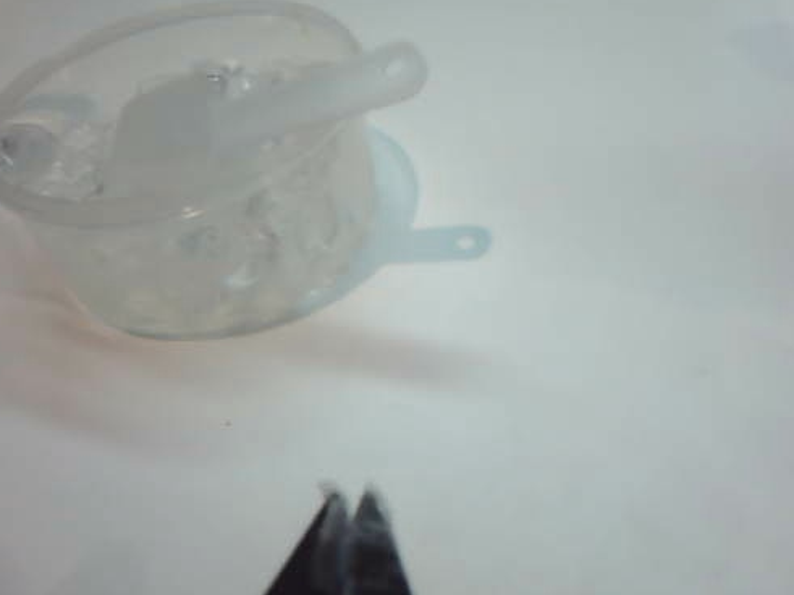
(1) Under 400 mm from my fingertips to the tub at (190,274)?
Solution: Yes
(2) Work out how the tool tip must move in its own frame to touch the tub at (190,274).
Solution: Left 82 mm / down 80 mm / forward 162 mm
